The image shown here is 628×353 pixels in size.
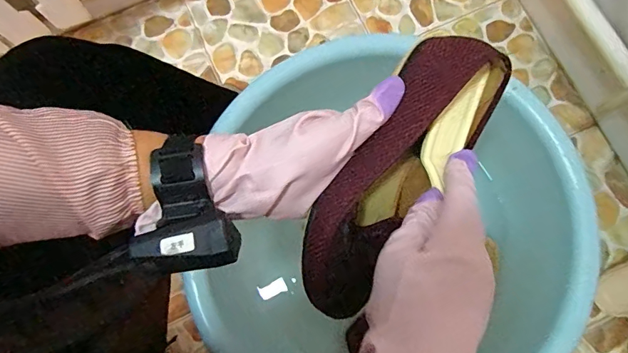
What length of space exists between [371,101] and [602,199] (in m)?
0.648

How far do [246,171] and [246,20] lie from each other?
0.668m

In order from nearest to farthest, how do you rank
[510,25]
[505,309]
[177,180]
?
[177,180] < [505,309] < [510,25]

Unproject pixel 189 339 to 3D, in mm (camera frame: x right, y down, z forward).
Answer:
(-204, 267, 734)

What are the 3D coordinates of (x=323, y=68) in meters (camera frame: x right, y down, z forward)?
(0.011, -0.127, 0.520)

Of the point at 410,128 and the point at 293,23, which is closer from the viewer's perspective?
the point at 410,128

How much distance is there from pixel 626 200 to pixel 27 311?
86.8cm

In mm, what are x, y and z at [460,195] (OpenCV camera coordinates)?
(98, 12, 293)

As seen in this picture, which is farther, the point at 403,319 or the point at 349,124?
the point at 349,124

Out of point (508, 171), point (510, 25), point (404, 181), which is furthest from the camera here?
point (510, 25)

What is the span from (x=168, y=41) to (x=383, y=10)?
1.392 ft

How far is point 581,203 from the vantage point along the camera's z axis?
1.537 feet

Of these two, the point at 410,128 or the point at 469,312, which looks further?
the point at 410,128

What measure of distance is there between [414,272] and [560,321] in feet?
0.928

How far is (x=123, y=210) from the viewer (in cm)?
30.3

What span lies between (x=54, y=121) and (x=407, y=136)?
237 mm

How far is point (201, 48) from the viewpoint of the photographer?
87.2 cm

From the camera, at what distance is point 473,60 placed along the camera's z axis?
0.305m

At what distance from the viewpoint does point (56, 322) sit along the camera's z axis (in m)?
0.382

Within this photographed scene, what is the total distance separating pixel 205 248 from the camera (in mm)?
291

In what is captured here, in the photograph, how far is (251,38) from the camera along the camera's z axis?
880mm

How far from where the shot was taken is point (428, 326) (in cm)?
25.4

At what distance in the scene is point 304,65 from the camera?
1.694 ft
